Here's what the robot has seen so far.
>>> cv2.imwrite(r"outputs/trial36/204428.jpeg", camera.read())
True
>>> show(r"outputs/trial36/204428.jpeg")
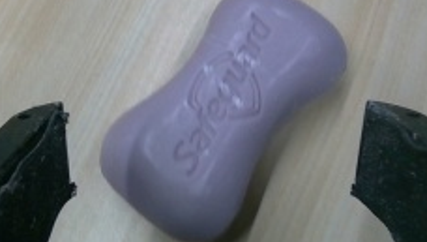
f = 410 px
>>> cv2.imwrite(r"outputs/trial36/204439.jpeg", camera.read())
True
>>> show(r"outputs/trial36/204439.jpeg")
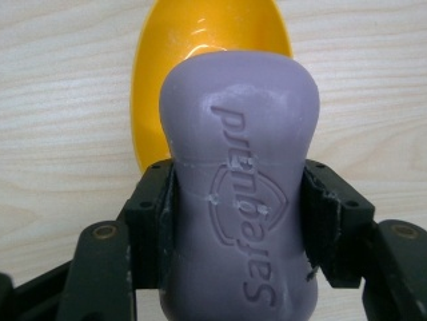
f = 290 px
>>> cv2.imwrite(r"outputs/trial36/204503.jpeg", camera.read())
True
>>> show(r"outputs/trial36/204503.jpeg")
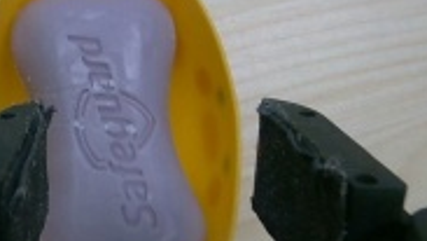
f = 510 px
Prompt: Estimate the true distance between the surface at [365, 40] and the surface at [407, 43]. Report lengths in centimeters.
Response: 2.0

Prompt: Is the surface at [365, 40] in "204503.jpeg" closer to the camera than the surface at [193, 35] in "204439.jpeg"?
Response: No.

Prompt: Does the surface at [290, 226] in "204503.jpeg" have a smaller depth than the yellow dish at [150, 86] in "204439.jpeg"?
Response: Yes.

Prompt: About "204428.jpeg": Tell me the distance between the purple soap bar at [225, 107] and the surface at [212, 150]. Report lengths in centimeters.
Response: 1.4

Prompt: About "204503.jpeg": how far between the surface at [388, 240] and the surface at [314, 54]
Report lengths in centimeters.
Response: 15.4

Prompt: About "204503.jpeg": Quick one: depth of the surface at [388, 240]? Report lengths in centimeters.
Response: 7.9

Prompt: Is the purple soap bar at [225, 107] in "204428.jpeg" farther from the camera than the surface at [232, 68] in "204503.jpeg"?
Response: No.

